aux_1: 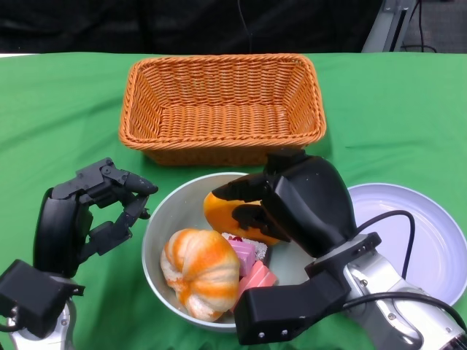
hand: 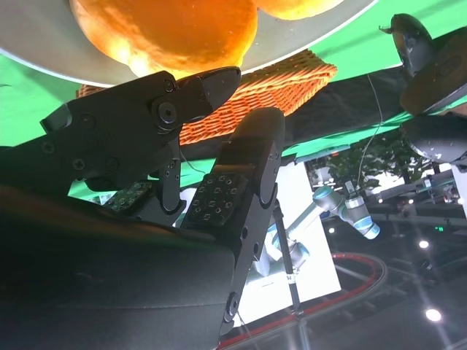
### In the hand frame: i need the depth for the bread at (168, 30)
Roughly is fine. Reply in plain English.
Its depth is about 15 centimeters.

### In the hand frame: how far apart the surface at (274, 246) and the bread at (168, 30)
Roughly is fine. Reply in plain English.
Somewhere around 158 centimeters.

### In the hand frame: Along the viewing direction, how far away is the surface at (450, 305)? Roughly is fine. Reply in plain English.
Looks like 291 centimeters.

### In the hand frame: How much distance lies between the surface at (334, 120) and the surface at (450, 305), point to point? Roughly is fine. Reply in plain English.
Roughly 318 centimeters.

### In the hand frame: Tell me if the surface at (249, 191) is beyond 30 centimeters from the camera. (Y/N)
N

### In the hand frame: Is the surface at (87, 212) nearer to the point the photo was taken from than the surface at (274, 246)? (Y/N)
Y

